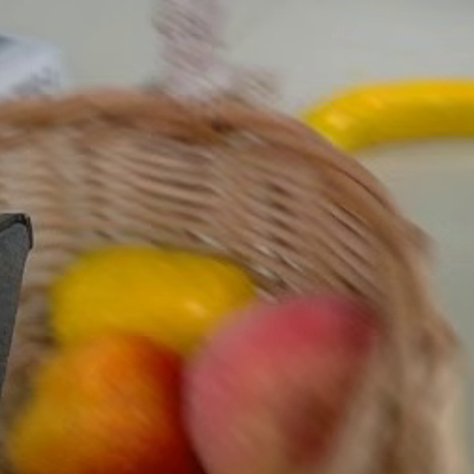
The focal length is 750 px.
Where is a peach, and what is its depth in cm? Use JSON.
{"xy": [272, 378], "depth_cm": 17.8}
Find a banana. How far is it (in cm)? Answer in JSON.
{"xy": [397, 110], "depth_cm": 39.3}
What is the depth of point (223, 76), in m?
0.23
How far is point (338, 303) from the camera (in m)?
0.19
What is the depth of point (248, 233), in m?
0.24
